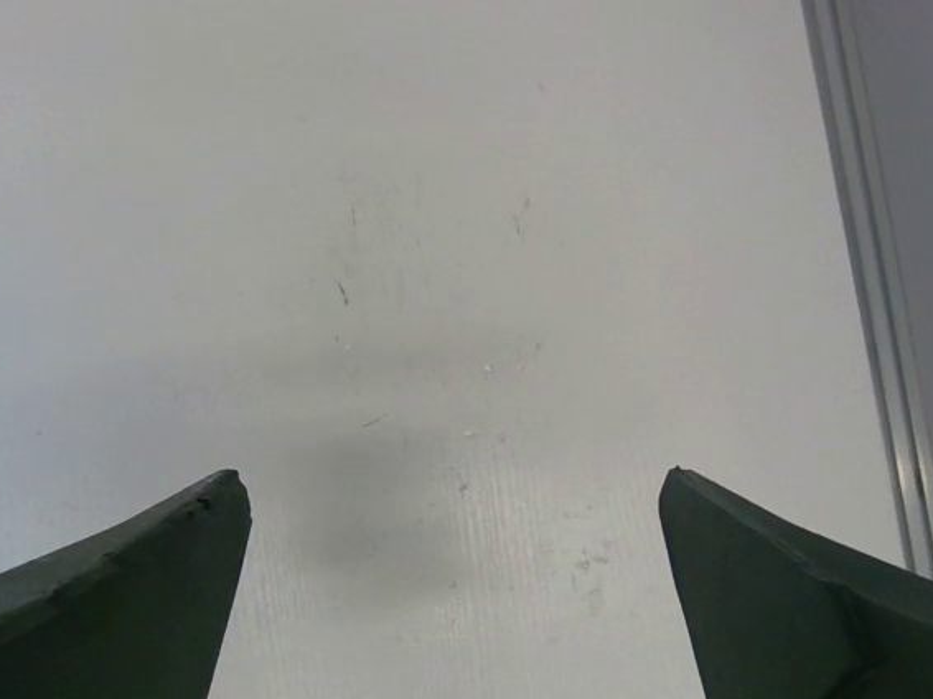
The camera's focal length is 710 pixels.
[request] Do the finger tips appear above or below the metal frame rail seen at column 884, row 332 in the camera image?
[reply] Below
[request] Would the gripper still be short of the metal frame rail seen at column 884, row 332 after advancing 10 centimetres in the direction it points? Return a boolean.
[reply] True
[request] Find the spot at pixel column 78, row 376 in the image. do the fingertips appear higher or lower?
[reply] Lower
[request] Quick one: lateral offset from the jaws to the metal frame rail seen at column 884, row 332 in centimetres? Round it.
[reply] right: 25
